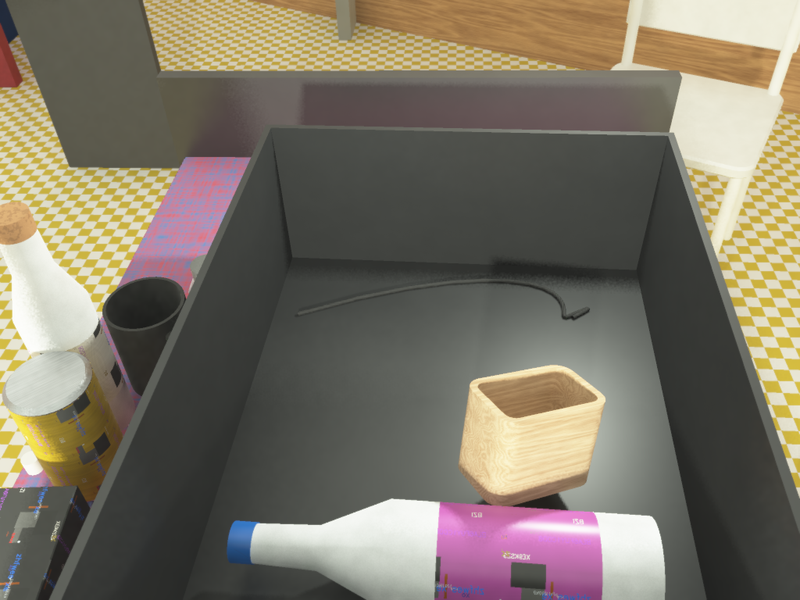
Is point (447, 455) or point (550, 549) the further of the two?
point (447, 455)

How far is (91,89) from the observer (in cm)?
239.3

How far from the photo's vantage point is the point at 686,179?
655 millimetres

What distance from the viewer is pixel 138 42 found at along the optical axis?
7.465 feet

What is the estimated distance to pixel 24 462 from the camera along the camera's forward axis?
25.24 inches

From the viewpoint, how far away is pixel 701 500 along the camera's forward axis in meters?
0.568

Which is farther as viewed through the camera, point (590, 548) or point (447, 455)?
point (447, 455)

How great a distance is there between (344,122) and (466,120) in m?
0.161

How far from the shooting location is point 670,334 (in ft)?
2.206

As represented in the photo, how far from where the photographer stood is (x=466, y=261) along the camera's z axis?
2.747 feet

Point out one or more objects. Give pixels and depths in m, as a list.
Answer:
- can (64, 419): 0.558 m
- cap (31, 463): 0.640 m

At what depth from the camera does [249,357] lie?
705 millimetres

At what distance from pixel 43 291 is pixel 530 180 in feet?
1.517

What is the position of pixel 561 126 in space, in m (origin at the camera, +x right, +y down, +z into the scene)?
(0.209, -0.226, 0.966)

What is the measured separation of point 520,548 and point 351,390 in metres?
0.255

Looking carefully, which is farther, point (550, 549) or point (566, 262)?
point (566, 262)

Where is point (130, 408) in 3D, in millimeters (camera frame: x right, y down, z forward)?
(-249, 100, 687)

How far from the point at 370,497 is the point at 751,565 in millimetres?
289
